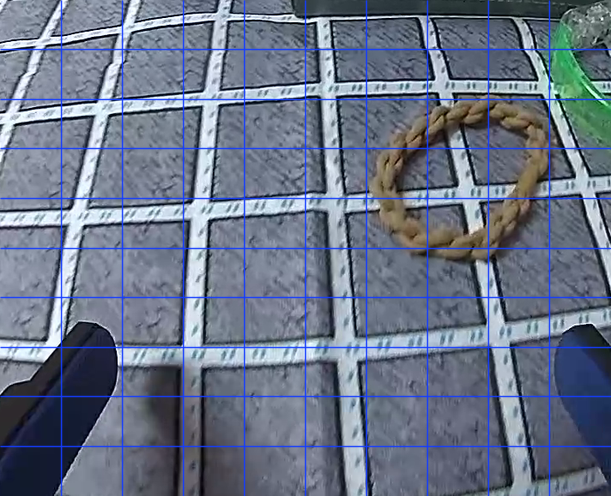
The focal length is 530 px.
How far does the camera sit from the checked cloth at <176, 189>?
15.4 centimeters
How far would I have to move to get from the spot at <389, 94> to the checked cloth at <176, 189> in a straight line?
7.5 centimeters
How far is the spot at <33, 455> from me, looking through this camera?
7.5 centimeters
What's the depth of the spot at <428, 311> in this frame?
13.3 centimeters
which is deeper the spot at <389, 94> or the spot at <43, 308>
the spot at <389, 94>
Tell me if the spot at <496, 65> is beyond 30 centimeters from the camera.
no
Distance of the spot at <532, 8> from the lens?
18.1 centimeters
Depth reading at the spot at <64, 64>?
18.3 centimeters
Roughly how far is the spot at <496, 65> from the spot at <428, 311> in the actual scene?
9.7 centimeters
